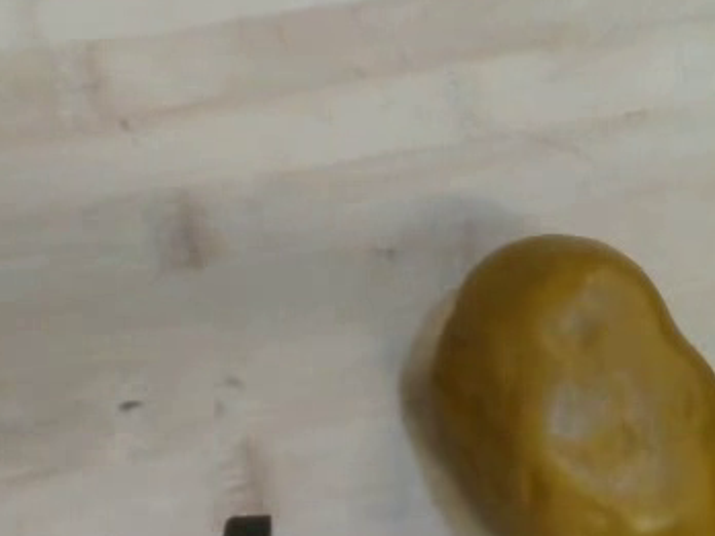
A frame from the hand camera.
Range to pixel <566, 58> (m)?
Depth: 0.372 m.

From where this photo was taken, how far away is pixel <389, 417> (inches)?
13.0 in.

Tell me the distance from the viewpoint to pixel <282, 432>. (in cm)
Its depth is about 32.5 cm.

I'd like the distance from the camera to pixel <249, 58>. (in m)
Close to 0.358 m.

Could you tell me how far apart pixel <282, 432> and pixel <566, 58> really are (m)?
About 0.141 m.

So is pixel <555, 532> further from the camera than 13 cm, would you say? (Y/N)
Y

